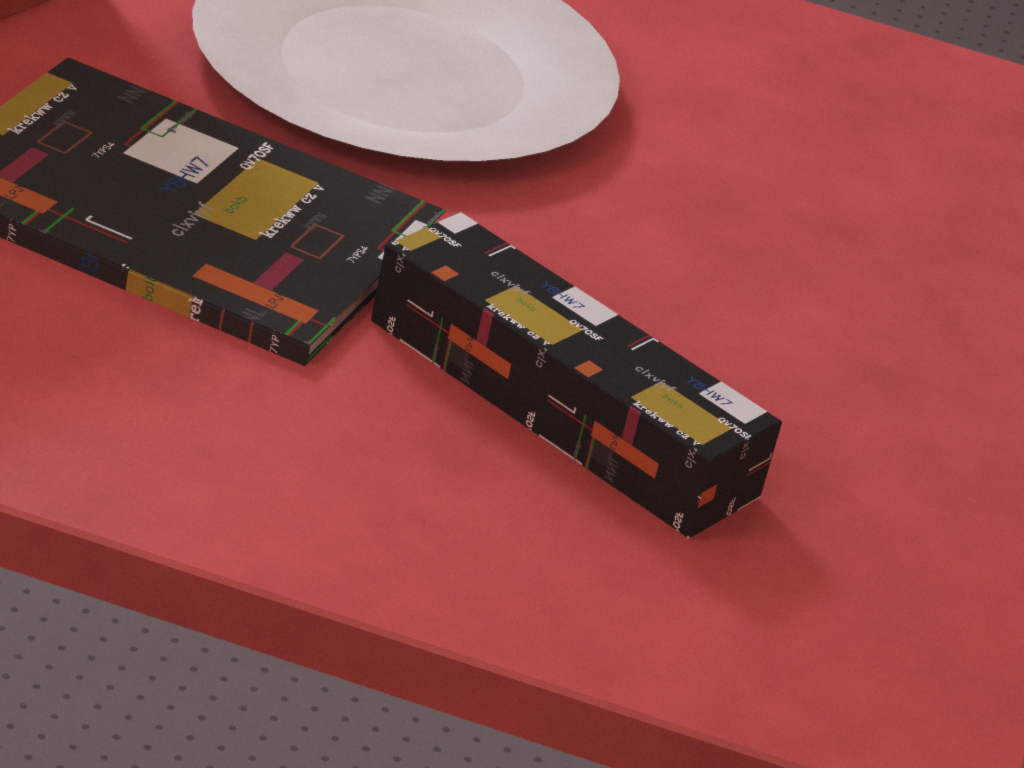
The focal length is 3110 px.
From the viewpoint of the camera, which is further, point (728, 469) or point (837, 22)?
point (837, 22)

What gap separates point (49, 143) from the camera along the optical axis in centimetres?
137.2

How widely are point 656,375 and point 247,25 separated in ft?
1.118

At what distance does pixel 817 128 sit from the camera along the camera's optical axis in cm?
153.4

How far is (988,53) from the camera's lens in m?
3.465

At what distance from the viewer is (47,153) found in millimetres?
1365

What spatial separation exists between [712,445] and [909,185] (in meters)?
0.324

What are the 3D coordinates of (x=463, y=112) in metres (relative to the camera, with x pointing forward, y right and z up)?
(1.474, -0.023, 0.129)

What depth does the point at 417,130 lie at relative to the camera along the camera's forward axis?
145.3 centimetres

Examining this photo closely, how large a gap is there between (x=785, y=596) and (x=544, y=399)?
0.427 feet

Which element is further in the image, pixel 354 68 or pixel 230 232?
pixel 354 68

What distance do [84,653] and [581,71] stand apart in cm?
100.2

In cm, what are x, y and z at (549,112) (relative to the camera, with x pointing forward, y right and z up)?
(147.6, 1.8, 12.9)

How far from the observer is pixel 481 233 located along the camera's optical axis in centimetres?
132.1

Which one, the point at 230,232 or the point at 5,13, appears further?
the point at 5,13

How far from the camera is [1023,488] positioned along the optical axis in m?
1.313

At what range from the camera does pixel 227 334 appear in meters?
1.297
